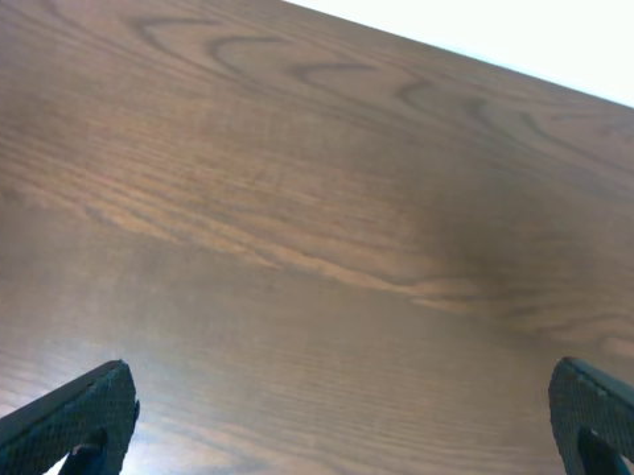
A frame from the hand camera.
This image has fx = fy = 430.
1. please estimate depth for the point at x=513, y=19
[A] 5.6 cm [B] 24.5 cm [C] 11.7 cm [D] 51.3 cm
[D] 51.3 cm
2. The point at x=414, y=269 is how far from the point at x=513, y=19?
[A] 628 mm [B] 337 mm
[B] 337 mm
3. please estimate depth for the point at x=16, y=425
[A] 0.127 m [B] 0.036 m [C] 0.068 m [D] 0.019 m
[C] 0.068 m
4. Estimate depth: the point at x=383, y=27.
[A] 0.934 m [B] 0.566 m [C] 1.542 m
[B] 0.566 m
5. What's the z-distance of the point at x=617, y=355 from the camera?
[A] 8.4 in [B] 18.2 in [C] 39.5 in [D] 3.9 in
[B] 18.2 in
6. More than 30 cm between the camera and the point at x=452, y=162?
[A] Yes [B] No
[A] Yes
